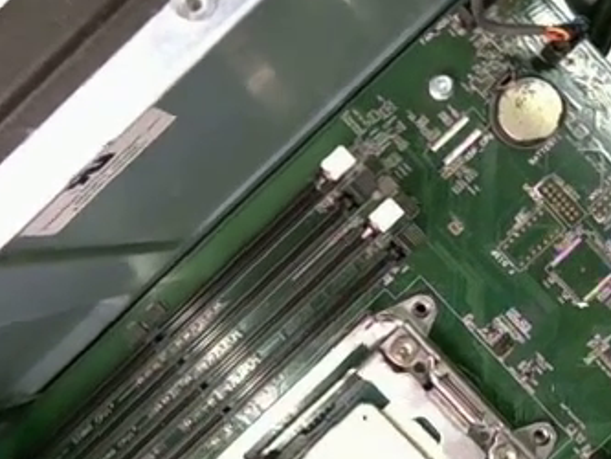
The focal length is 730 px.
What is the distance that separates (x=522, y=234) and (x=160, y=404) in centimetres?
12.6

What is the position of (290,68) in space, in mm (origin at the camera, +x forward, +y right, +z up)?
(157, -3, 34)

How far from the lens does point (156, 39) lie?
8.2cm

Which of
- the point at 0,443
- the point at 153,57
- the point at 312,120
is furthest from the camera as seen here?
the point at 0,443

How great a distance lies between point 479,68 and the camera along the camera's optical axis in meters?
0.22

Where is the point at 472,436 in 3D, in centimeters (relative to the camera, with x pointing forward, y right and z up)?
(22.1, 5.2, -6.4)

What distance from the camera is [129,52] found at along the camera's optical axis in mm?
82

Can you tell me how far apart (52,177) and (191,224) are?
12.9 cm

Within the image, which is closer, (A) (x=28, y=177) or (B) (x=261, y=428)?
(A) (x=28, y=177)

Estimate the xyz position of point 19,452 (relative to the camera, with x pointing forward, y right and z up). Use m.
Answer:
(0.239, -0.090, -0.071)

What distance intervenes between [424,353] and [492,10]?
0.11 m

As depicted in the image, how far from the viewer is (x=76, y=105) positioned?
83 mm

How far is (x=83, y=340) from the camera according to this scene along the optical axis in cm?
23.5

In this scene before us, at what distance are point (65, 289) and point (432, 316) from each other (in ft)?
0.36

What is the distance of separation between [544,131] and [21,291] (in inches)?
5.92

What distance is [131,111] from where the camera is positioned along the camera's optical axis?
0.271 ft

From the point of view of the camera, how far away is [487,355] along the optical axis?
0.22 meters

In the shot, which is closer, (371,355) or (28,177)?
(28,177)

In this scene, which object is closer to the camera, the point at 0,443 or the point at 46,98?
the point at 46,98

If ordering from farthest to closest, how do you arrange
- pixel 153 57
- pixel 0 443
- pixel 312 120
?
pixel 0 443, pixel 312 120, pixel 153 57

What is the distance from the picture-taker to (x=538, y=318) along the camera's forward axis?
0.728ft

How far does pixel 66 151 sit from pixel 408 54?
0.16 metres

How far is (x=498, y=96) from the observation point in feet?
0.72
